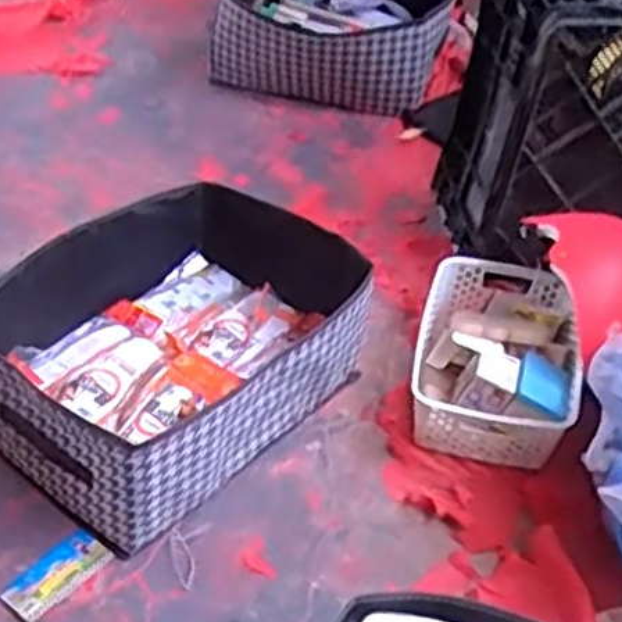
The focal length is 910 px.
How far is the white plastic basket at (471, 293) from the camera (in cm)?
117.4
